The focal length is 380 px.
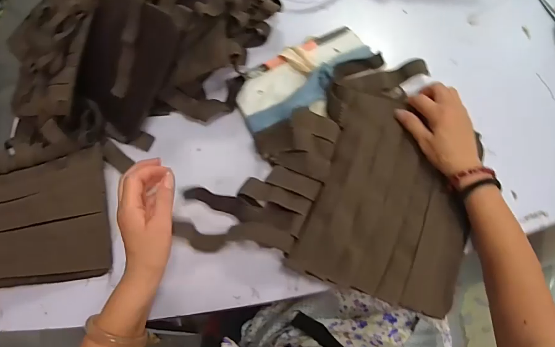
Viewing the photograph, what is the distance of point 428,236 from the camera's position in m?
0.387

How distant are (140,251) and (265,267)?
0.459 feet

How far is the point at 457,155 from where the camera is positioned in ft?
1.280

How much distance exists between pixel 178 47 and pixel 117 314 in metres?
0.329

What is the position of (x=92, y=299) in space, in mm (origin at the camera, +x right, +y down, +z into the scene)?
(-239, 165, 434)

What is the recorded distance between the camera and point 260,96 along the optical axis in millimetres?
506

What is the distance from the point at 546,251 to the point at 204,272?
0.932 meters

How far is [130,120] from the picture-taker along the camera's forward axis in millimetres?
500

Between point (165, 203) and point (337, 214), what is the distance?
18.2cm

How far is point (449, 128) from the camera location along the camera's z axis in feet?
1.298

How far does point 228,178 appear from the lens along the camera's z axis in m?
0.489

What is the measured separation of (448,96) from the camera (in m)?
0.417

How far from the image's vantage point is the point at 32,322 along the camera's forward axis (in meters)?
0.426

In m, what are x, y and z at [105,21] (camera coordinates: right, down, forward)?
(-0.244, -0.228, 0.482)

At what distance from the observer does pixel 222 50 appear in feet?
1.541

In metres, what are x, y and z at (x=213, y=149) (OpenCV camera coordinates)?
(-0.084, -0.032, 0.500)

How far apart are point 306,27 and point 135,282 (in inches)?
17.01

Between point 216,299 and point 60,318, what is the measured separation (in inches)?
9.06
